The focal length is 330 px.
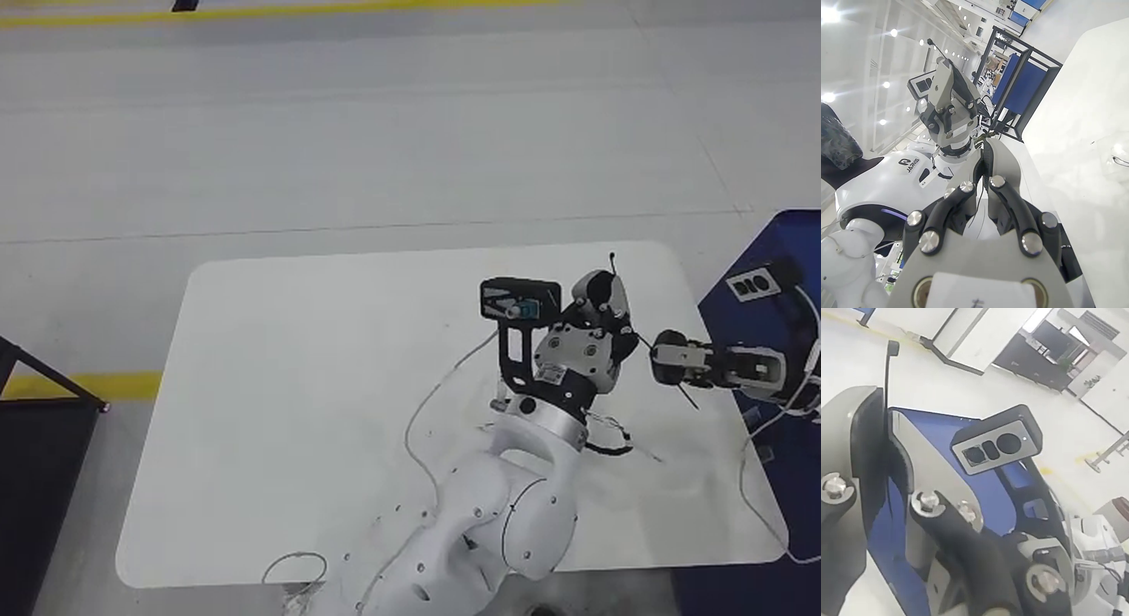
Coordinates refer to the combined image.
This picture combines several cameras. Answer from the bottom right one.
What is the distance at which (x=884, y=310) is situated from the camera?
143.06 inches

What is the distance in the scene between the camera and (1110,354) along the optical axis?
281.60 inches

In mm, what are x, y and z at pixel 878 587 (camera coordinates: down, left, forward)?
(204, 153, 533)

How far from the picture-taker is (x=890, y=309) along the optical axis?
3.69 metres

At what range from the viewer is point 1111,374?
7221 millimetres

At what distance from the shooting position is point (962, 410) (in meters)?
3.66

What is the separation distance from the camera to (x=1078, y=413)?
278.00 inches

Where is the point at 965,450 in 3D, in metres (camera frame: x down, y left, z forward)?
(-0.009, 0.007, 0.276)

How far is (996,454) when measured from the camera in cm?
27.4

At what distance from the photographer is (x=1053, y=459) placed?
15.184 ft
